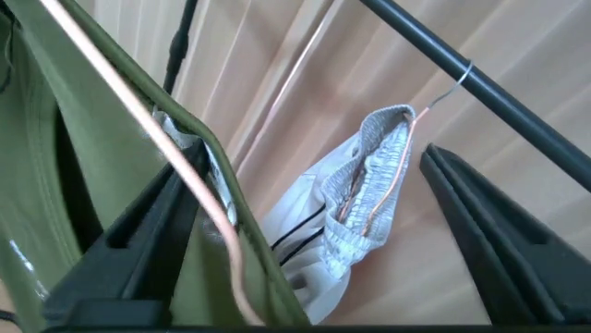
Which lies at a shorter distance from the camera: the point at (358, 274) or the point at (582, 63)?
the point at (582, 63)

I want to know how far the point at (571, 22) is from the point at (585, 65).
approx. 5.3 cm

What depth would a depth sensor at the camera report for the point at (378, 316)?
approx. 76.9 cm

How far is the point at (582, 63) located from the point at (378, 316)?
approx. 67.2 cm

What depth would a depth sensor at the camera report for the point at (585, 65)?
approx. 34.9 cm

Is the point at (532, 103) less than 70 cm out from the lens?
yes

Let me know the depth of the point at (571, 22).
approx. 34.3 cm

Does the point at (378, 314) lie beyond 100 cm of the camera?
no

